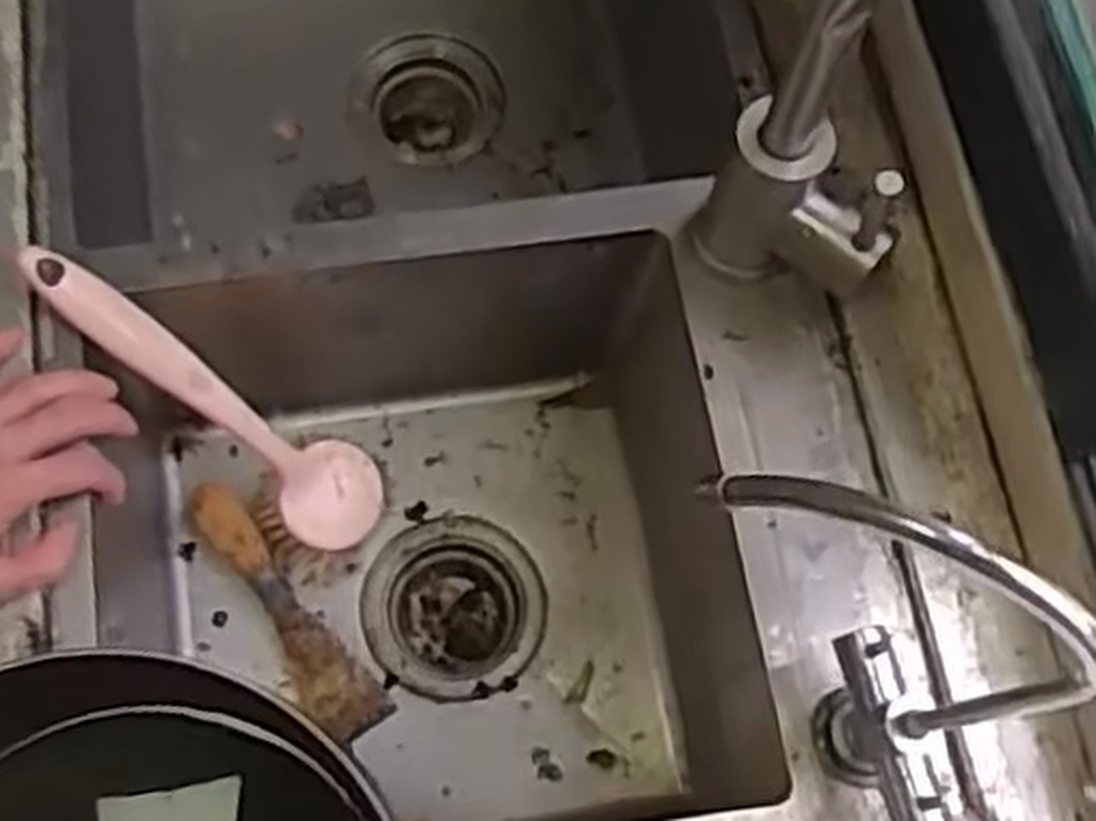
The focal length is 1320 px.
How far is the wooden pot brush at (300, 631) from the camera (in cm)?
78.3
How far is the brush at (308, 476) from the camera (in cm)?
72.4
